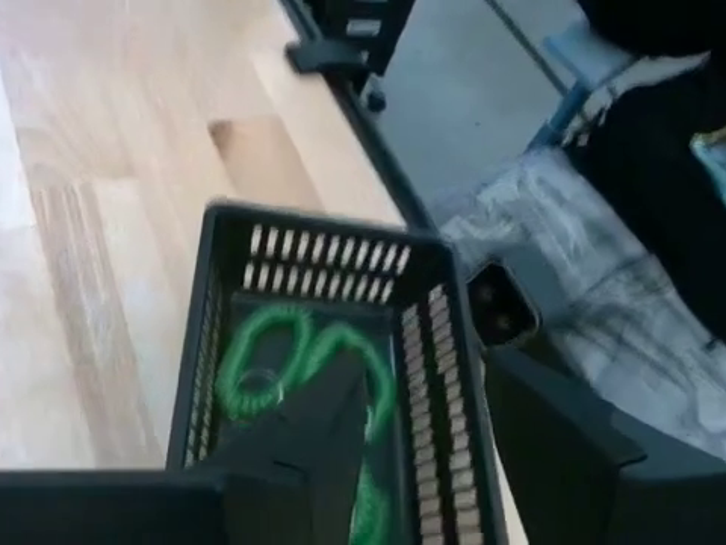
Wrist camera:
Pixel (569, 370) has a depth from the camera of 23cm.
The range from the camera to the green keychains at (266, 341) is 23cm.
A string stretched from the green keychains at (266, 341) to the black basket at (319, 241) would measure 5cm.
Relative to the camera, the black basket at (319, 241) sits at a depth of 22cm.
